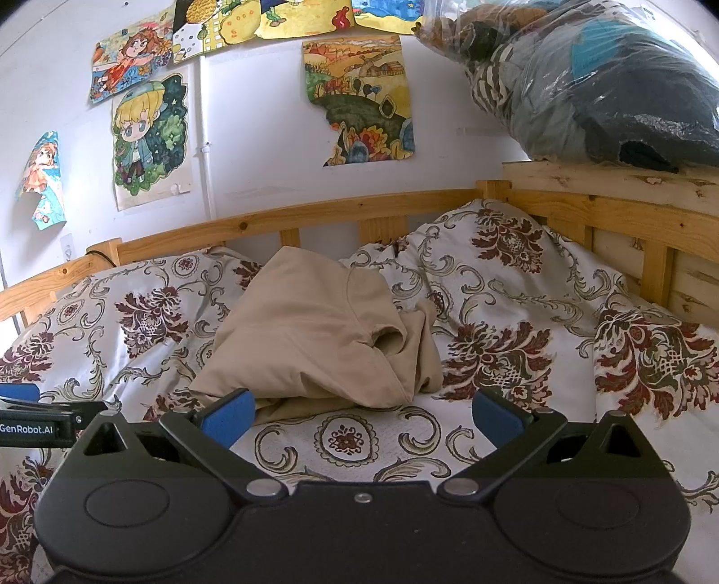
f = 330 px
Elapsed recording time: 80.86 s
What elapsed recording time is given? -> The elapsed recording time is 80.86 s.
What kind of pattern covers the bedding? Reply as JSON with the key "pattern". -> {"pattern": "floral with scrolls"}
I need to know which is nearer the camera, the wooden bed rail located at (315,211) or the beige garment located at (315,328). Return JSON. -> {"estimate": "beige garment"}
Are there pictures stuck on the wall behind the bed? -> Yes, several colourful pictures are stuck on the wall.
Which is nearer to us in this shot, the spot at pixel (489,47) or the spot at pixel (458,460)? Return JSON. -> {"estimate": "spot at pixel (458,460)"}
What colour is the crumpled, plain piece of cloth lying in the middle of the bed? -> The crumpled cloth is beige.
